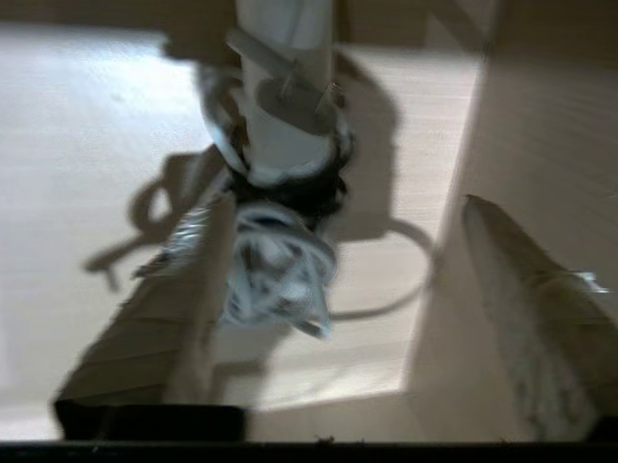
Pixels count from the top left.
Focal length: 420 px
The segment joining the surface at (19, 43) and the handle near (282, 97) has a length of 11 centimetres.
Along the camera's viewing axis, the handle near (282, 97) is 14 centimetres out.
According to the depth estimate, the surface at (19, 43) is 16 centimetres from the camera.
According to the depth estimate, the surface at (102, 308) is 22 centimetres from the camera.
